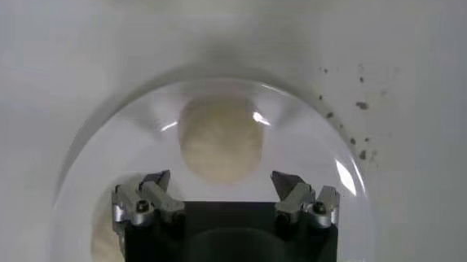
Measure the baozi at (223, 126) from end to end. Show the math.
Physical span ≈ 9.3 cm
Endpoints: (223, 93), (223, 183)
Span in the image = 183 − 93 = 90 px
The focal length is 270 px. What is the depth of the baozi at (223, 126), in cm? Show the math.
Depth = focal length × physical span / span in the image = 270 × 9.3 / 90 = 27.9 cm
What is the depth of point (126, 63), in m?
0.27
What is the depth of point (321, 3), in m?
0.30
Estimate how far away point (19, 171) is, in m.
0.26
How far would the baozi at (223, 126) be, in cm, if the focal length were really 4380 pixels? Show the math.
Depth = focal length × physical span / span in the image = 4380 × 9.3 / 90 = 452.6 cm
